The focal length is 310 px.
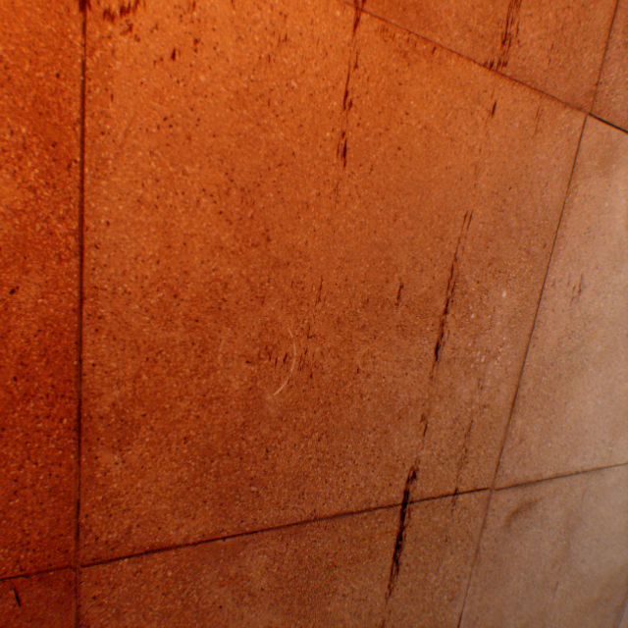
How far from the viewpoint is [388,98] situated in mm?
856

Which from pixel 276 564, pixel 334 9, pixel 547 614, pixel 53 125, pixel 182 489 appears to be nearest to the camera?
pixel 53 125

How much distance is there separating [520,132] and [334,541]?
1.52 metres

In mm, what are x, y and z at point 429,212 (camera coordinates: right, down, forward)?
(357, -314, 972)

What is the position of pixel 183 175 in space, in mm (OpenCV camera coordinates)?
(-304, -322, 728)

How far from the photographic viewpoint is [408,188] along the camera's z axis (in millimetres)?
932

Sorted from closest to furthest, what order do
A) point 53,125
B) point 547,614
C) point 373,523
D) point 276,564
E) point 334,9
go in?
point 53,125 → point 334,9 → point 276,564 → point 373,523 → point 547,614

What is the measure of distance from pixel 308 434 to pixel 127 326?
0.60 metres

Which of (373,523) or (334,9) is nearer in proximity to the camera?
(334,9)

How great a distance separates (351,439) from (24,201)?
3.43 ft

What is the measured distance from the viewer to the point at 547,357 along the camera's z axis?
1.30 metres

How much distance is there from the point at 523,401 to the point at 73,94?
5.64ft

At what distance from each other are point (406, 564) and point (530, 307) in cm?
113

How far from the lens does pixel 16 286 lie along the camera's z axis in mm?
665

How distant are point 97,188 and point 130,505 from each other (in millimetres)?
800

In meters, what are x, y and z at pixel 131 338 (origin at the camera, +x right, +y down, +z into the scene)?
(-0.44, 0.06, 0.76)

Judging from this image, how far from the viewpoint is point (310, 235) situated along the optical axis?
859 mm

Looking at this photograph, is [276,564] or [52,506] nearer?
[52,506]

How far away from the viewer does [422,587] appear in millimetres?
1326

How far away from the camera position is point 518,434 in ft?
4.40

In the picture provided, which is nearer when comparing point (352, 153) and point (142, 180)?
point (142, 180)

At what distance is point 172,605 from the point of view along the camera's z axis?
0.94m

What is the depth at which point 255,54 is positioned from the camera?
28.7 inches
